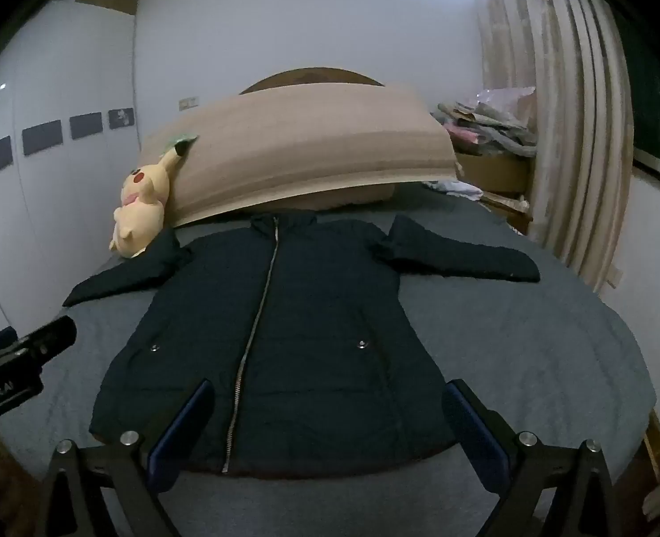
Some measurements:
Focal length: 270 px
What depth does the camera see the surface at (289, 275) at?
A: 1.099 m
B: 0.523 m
B: 0.523 m
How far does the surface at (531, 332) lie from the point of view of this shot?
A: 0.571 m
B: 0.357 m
B: 0.357 m
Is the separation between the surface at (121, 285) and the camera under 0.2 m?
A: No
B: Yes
A: No
